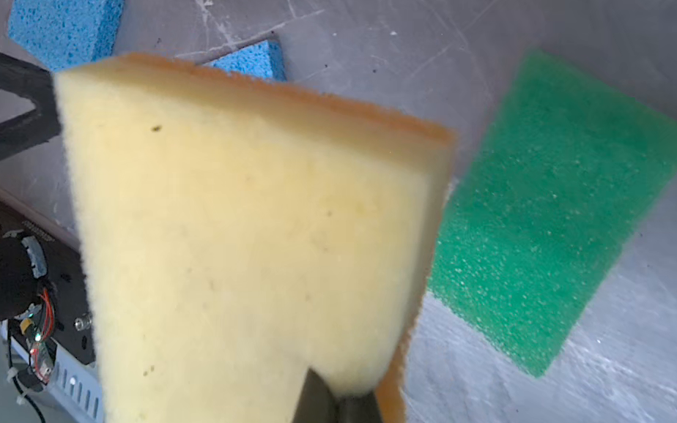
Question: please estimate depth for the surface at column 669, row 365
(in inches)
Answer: 8.6 inches

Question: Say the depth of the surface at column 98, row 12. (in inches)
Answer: 13.5 inches

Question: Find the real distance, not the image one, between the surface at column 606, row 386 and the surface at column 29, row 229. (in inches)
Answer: 17.4 inches

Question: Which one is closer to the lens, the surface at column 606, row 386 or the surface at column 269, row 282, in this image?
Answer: The surface at column 269, row 282

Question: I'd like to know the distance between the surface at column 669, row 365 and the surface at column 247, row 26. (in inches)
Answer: 10.5 inches

